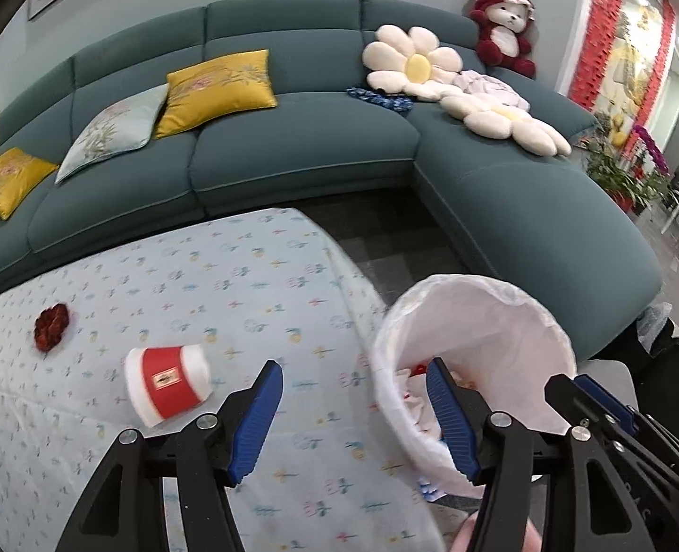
(1) depth from camera for the surface at 365,146
Solution: 31.6 inches.
(2) depth from camera for the red-and-white paper cup seen at 167,388
Solution: 8.9 inches.
(3) depth from camera for the surface at 148,254
Solution: 15.1 inches.
(4) depth from camera for the patterned tablecloth seen at 238,282
Solution: 13.9 inches.
(5) depth from camera for the surface at 214,417
Solution: 3.1 inches.
(6) depth from camera for the surface at 381,523
Solution: 7.3 inches.
(7) Please verify whether the lens is less than 80 inches from the surface at 409,155.
Solution: Yep.
